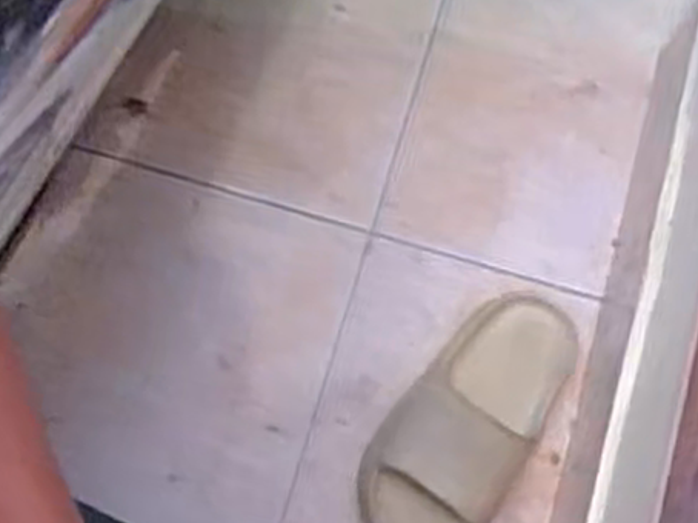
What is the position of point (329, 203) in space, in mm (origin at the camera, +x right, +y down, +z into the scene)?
(-19, -51, 1052)

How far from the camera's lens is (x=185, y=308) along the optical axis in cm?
99.2

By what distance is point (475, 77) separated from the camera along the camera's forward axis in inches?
44.20

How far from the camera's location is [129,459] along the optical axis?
3.093 feet

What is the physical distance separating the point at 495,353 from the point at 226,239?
0.839 feet

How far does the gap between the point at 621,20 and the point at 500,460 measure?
0.493 m

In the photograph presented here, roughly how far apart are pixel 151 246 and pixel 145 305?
0.189 ft

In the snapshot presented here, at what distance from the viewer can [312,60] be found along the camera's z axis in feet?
3.605

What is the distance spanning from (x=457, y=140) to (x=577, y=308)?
19.4cm

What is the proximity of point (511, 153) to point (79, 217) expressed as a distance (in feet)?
1.309

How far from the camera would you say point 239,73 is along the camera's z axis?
1085mm

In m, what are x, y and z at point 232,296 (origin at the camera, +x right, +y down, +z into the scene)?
(-0.102, 0.030, 1.003)

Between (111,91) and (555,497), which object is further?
(111,91)

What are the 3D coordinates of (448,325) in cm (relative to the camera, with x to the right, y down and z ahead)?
(8.5, 5.6, 101.3)

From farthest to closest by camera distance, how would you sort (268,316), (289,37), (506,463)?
(289,37)
(268,316)
(506,463)

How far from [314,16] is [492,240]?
28.0 cm

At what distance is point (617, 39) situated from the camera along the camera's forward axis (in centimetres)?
116.3

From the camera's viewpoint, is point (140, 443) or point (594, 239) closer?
point (140, 443)

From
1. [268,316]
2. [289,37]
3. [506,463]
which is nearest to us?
[506,463]

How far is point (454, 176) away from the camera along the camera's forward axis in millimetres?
1079

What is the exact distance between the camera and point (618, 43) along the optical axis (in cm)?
116.0

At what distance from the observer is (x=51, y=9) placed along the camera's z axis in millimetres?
755

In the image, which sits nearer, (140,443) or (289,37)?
(140,443)
